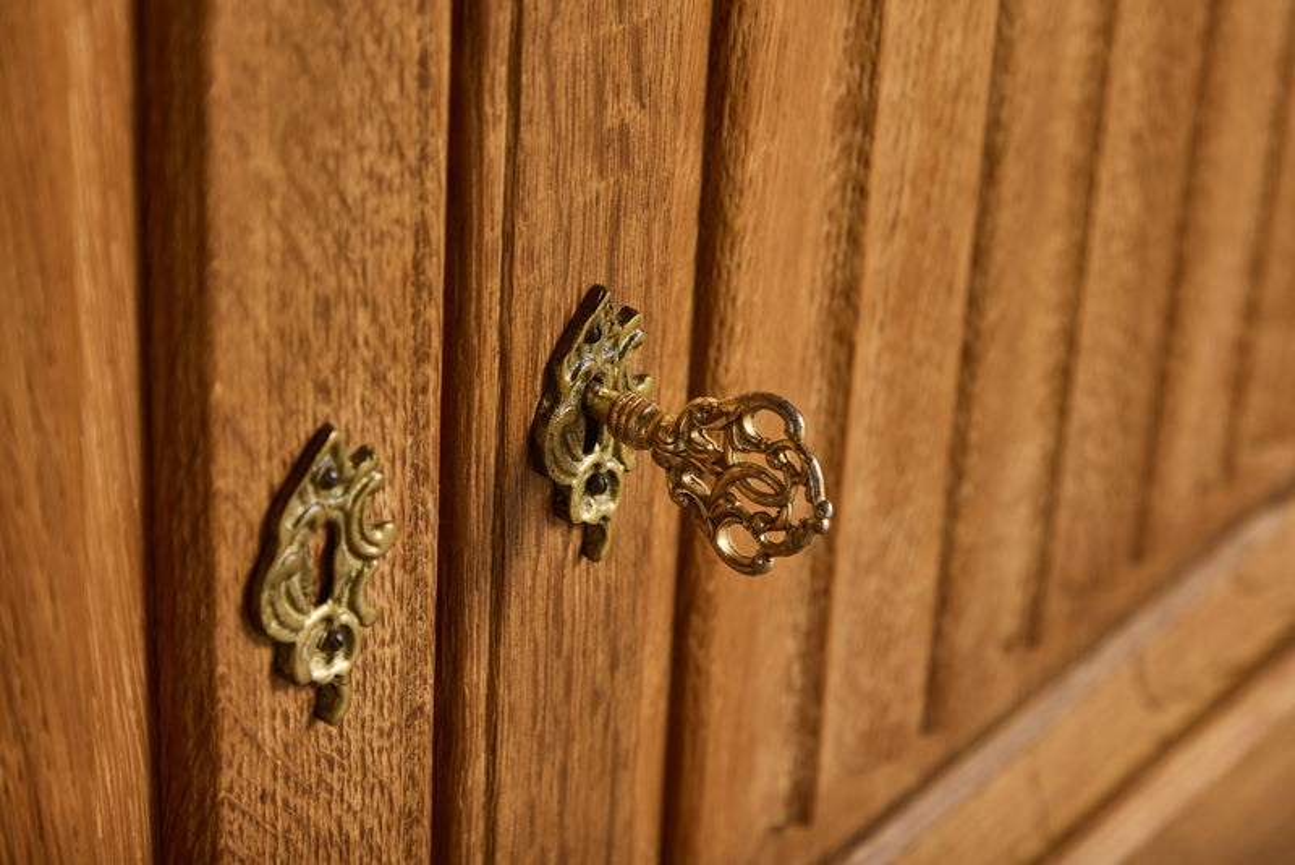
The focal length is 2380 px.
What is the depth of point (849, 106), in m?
0.594
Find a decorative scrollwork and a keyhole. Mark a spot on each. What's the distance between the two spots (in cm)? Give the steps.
Decorative scrollwork: at (343, 579), depth ≈ 49.2 cm
Keyhole: at (321, 564), depth ≈ 48.9 cm
Gap in the image plane ≈ 0.5 cm
Depth gap = 49.2 − 48.9 = 0.3 cm
Straight-line distance = √(gap in the image plane² + depth gap²) = √(0.5² + 0.3²) = 0.6 cm
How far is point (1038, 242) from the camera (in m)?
0.701
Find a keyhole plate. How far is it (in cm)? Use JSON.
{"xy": [573, 428], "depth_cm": 52.8}
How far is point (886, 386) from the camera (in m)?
0.649
